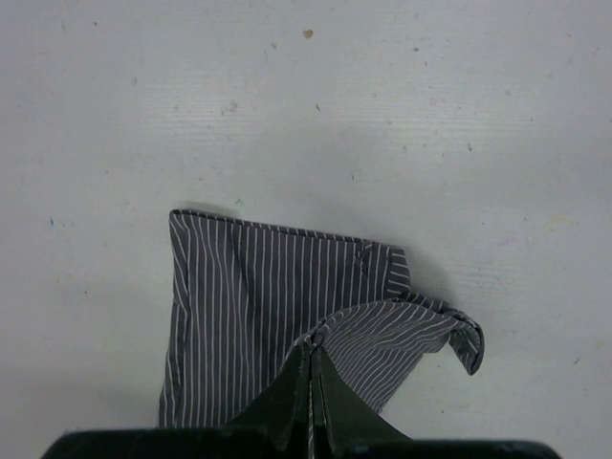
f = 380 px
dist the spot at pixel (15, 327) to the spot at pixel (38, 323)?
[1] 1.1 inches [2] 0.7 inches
1
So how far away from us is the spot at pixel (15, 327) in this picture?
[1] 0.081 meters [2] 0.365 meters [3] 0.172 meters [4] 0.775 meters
2
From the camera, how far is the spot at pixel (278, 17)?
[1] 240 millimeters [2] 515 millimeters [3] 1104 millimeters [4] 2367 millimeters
1
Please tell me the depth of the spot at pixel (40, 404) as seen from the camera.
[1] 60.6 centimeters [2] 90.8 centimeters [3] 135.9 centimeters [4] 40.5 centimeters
4
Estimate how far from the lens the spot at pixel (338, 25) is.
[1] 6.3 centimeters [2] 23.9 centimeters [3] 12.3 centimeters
2
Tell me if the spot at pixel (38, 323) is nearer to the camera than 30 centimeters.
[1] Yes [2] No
2
